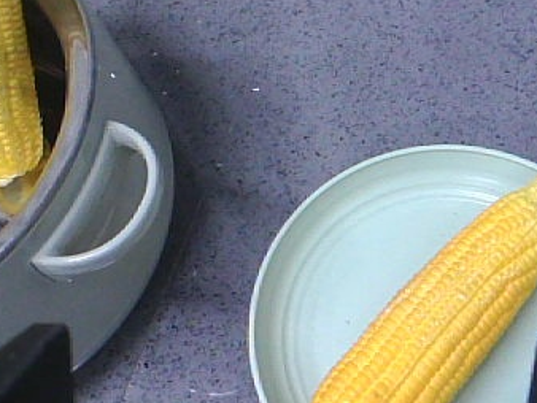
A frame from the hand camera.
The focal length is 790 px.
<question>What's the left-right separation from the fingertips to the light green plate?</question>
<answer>right: 3.5 cm</answer>
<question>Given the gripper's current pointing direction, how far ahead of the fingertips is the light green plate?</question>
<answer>28.7 cm</answer>
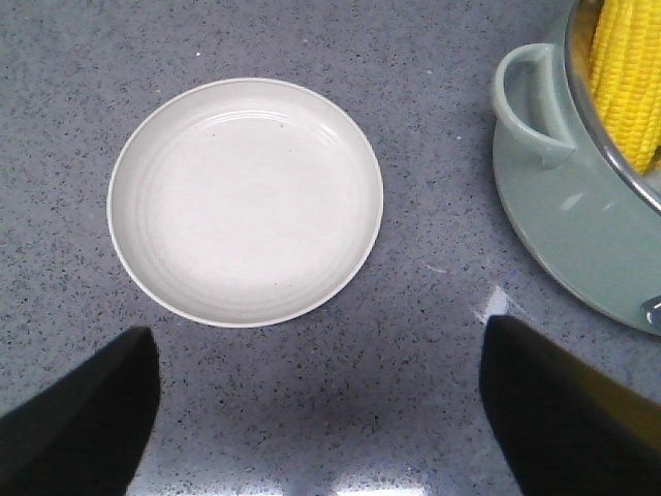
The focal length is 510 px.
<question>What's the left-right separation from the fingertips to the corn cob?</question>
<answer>right: 17.4 cm</answer>
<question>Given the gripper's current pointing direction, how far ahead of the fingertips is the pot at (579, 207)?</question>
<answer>17.1 cm</answer>
